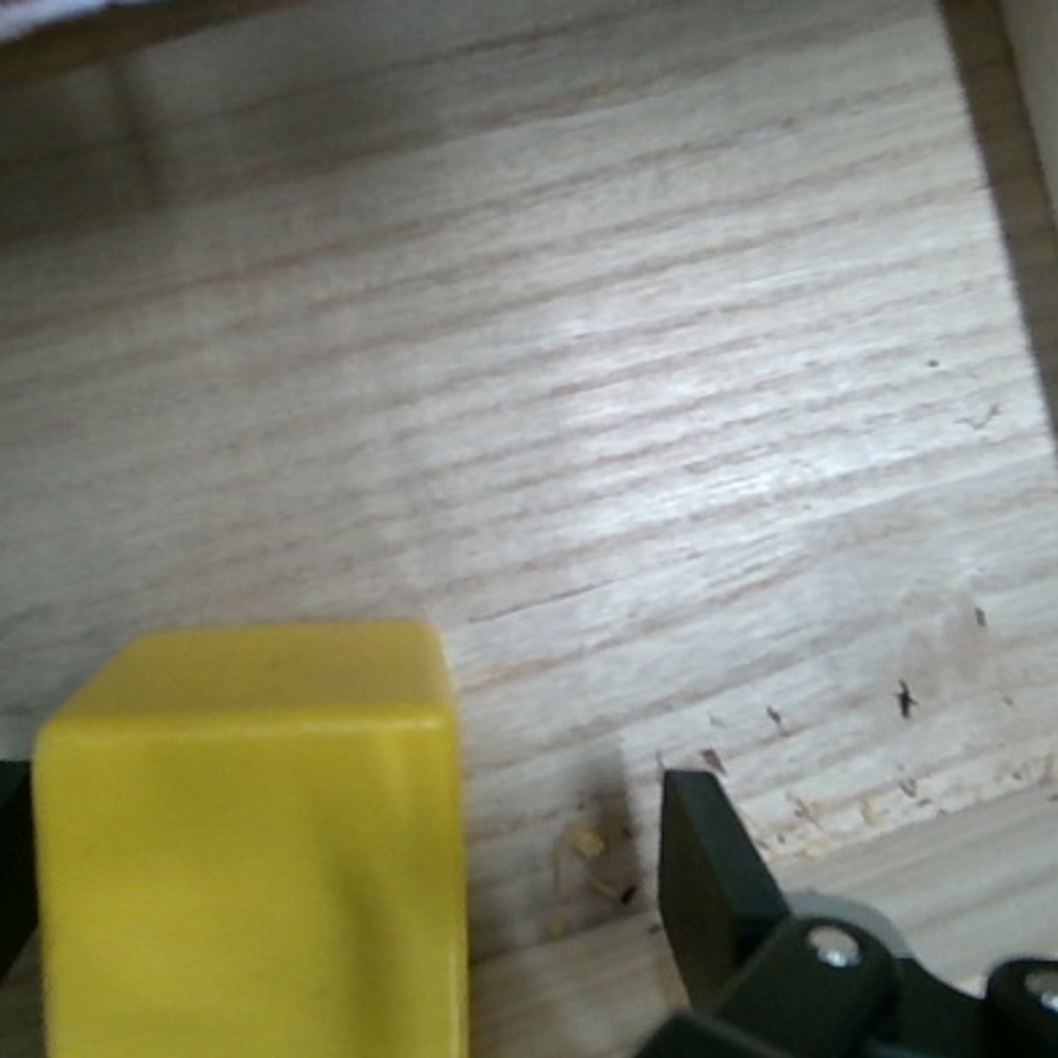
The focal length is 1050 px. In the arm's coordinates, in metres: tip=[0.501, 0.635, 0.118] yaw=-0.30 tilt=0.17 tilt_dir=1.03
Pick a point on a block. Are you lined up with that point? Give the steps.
Block: at (252, 829)
Spot straight below the gripper: (364, 794)
Error right in the picture ~ -0.011 m
Error up in the picture ~ 0.010 m (as if seen from straight overhead; perspective puts the point's pixel below the landing spot)
Picture right, in the arm's axes = (cos(yaw), sin(yaw)) = (cos(-0.30), sin(-0.30)) = (0.955, -0.296)
Picture up, in the arm's axes = (-sin(yaw), cos(yaw)) = (0.296, 0.955)
Move = error right * picture right + error up * picture up = -0.011 * (0.955, -0.296) + 0.010 * (0.296, 0.955) = (-0.008, 0.013) m
Goal = tip + move = (0.501, 0.635) + (-0.008, 0.013) = (0.493, 0.648) m
Length of the move = sqrt((-0.008)**2 + 0.013**2) = 0.015 m
Lined up (within 0.02 m)? 0.015 < 0.02, so yes
